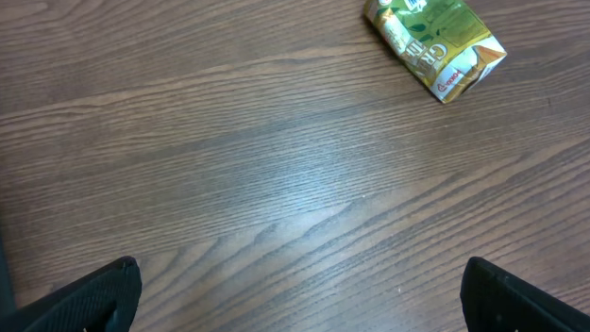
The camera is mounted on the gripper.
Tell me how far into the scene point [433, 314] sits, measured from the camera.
Around 25.1 cm
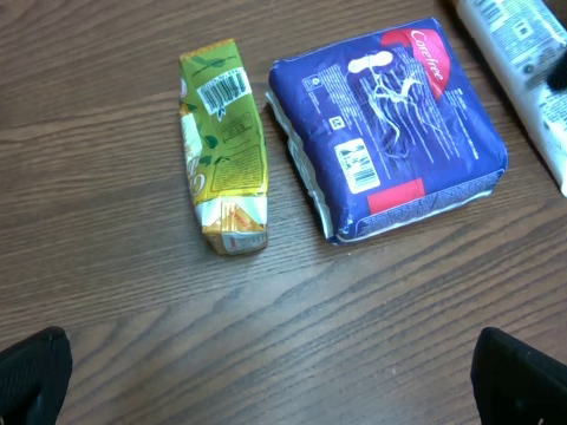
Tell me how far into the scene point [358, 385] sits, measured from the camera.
Around 25.4 cm
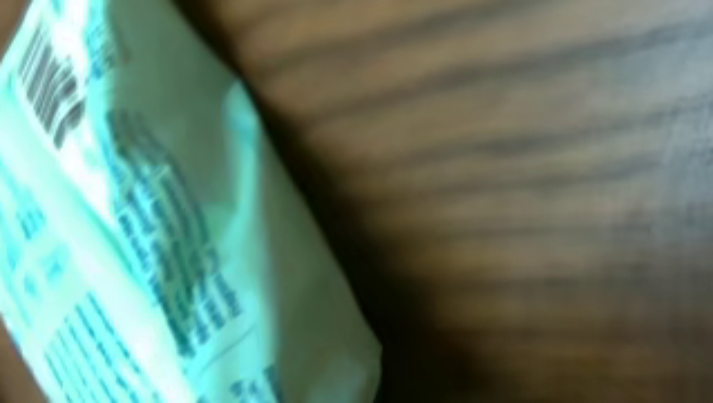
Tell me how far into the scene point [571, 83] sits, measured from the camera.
Around 9.0 cm
